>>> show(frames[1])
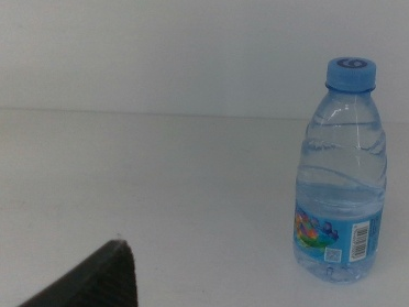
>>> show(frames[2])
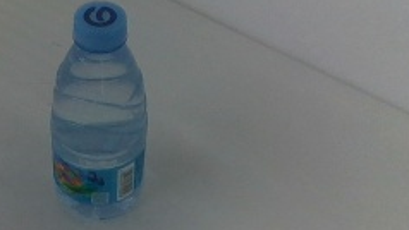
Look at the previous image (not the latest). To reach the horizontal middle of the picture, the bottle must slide left.
